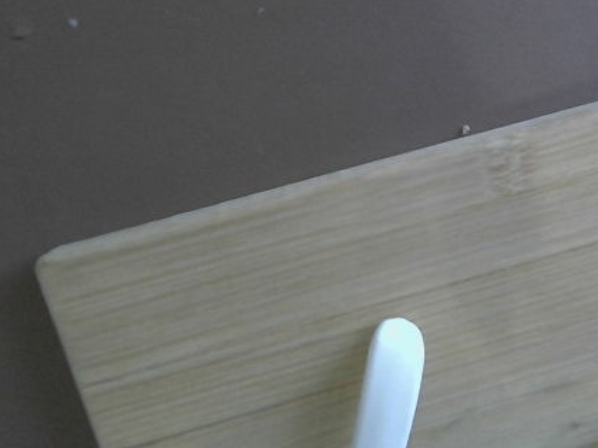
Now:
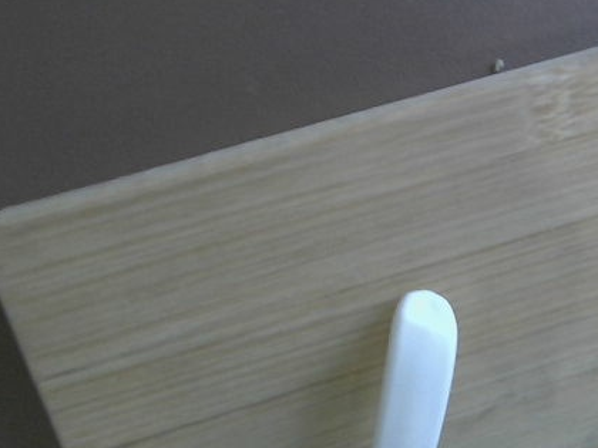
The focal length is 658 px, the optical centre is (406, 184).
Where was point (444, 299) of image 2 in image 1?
[415, 325]
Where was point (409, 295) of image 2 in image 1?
[385, 322]
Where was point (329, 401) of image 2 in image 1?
[319, 410]
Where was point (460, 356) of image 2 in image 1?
[430, 374]
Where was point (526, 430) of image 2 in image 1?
[487, 439]
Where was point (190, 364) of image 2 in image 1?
[204, 376]
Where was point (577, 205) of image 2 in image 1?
[529, 248]
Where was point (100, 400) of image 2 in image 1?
[130, 404]
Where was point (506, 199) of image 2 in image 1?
[468, 243]
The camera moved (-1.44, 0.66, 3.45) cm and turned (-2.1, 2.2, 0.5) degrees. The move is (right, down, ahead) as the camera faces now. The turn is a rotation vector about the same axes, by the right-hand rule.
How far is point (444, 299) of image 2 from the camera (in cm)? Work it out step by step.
Same point in image 1: (415, 325)
Lens distortion: small
Corrected for the turn = (415, 325) rotated by (2.1, -2.2, -0.5) degrees = (391, 300)
Shift in x = 391 - 444 = -53 px
Pixels from centre = 391 - 406 = -15 px
Depth = (focal length · move right - pixels from centre · move ahead) / shift = (658 · (-1.44) - (-15) · 3.45) / (-53) = (-947.52 - (-51.75)) / (-53) = -895.77 / (-53) = 16.9 cm
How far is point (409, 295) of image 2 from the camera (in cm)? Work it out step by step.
Same point in image 1: (385, 322)
Lens distortion: small
Corrected for the turn = (385, 322) rotated by (2.1, -2.2, -0.5) degrees = (361, 298)
Shift in x = 361 - 409 = -48 px
Pixels from centre = 361 - 406 = -45 px
Depth = (focal length · move right - pixels from centre · move ahead) / shift = (658 · (-1.44) - (-45) · 3.45) / (-48) = (-947.52 - (-155.25)) / (-48) = -792.27 / (-48) = 16.5 cm
